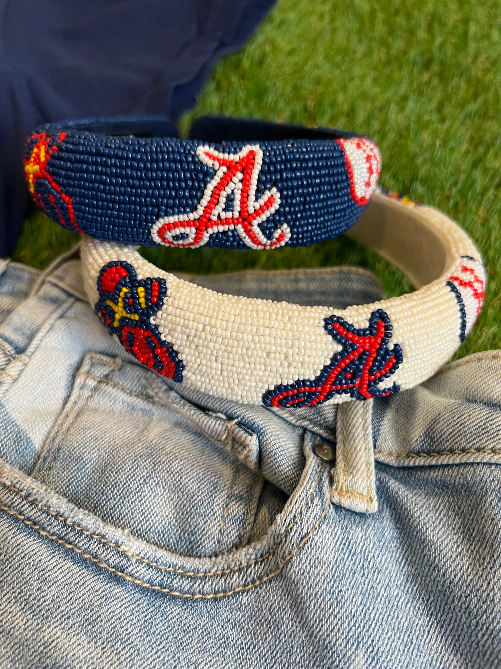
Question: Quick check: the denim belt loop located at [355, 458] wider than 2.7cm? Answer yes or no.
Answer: no

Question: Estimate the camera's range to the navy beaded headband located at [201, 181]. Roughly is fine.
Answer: ~21cm

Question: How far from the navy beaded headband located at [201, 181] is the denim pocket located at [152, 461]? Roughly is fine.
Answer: ~10cm

